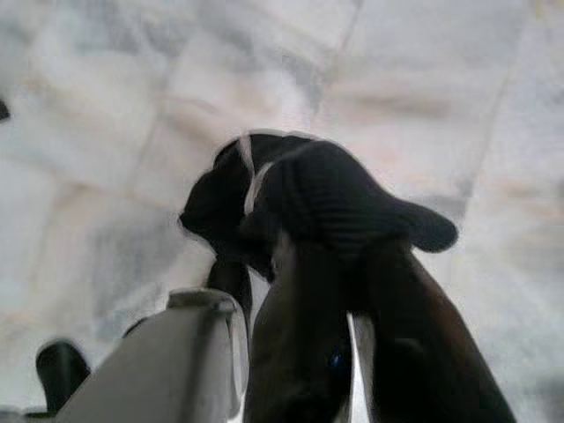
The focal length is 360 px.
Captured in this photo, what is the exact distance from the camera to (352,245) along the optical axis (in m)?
0.075

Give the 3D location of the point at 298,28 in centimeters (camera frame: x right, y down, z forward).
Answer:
(3.0, -35.8, 70.7)

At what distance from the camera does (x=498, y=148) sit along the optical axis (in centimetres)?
70.6

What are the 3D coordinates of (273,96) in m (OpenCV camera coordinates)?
(-0.018, -0.215, 0.686)

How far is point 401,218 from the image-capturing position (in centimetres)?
7.9

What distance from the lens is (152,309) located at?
2.040ft

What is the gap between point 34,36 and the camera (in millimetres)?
681

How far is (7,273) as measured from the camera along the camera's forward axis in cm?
62.0

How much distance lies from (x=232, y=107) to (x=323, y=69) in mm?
196

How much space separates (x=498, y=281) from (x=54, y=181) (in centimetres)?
84.1

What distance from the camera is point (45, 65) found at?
0.673 m

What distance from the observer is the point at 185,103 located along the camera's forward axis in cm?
67.3

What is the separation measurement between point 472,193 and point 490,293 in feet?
0.624

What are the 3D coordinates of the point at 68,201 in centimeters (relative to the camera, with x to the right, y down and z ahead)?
(-38.6, -1.3, 63.9)

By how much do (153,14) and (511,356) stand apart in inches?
36.86

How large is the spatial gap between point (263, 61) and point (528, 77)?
1.797 ft

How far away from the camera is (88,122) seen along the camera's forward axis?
660mm

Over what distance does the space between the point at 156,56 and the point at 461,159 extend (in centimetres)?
62.5
